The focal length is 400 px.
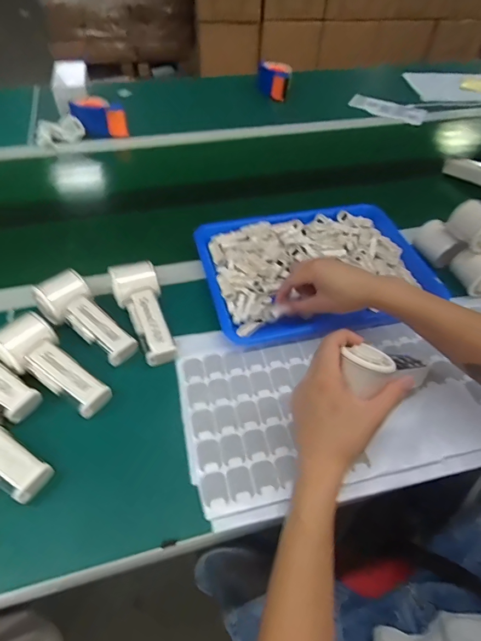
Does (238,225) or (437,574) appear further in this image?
(238,225)

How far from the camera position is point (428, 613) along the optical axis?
50.1 cm

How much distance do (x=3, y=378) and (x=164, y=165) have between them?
618mm

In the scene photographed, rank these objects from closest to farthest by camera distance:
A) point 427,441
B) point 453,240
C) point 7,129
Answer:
1. point 427,441
2. point 453,240
3. point 7,129

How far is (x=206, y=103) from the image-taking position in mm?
1261

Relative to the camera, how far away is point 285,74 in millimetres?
1078

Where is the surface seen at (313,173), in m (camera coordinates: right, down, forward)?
(0.155, -0.313, 0.847)

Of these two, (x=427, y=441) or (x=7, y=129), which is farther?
(x=7, y=129)

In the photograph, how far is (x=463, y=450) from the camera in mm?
458

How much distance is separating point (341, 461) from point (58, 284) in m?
0.412

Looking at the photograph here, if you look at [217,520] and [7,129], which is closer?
[217,520]

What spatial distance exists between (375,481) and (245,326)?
0.811 ft

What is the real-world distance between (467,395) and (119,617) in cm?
94.2

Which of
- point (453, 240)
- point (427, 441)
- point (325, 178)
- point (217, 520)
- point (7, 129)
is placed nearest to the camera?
point (217, 520)

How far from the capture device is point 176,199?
0.761m

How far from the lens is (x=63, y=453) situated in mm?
435

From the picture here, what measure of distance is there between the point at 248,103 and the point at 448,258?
36.04 inches

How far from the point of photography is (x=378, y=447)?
17.55 inches

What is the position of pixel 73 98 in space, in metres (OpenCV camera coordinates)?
(-0.381, -0.507, 0.910)

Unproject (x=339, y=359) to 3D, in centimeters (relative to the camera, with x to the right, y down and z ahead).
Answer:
(9.4, 3.7, 37.8)

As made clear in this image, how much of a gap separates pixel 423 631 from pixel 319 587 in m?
0.272

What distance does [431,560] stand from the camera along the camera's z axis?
1.814 ft

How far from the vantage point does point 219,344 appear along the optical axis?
52.9cm
